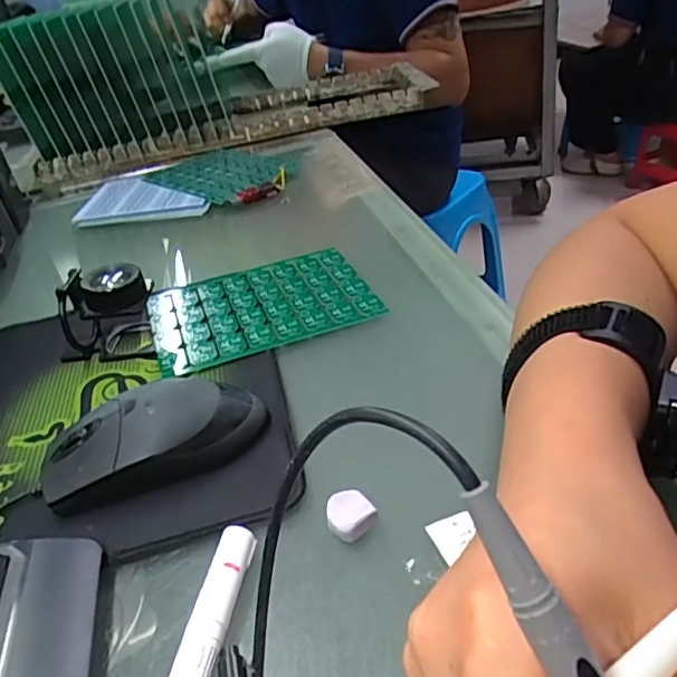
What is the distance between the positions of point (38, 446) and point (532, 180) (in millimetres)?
1863

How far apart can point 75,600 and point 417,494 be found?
151 mm

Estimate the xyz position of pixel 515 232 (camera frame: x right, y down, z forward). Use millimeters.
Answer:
(531, -317, 1861)

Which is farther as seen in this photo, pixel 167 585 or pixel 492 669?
pixel 167 585

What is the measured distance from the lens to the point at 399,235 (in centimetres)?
51.3

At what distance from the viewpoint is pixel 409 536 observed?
27.1cm

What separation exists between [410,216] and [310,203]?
12.5cm

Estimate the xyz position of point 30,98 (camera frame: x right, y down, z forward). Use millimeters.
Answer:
(-351, -274, 709)

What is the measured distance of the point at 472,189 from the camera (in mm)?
1312

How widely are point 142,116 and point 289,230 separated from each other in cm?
29.4

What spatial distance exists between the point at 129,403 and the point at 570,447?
0.218 m

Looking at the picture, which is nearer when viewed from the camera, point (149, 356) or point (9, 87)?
point (149, 356)

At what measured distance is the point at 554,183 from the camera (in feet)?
6.682

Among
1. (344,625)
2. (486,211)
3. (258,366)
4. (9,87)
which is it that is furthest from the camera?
(486,211)

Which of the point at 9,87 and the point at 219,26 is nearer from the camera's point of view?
the point at 9,87

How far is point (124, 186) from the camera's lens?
0.683 meters

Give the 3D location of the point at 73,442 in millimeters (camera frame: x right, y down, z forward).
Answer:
(-133, 52, 311)

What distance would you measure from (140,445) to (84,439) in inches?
1.32

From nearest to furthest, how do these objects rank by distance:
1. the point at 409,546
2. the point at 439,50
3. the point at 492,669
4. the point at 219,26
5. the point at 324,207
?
1. the point at 492,669
2. the point at 409,546
3. the point at 324,207
4. the point at 439,50
5. the point at 219,26

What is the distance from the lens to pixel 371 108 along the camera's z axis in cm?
77.0

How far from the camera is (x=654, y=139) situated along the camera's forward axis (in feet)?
6.732

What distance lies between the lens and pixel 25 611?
241mm

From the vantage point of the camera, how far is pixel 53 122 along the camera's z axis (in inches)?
28.62
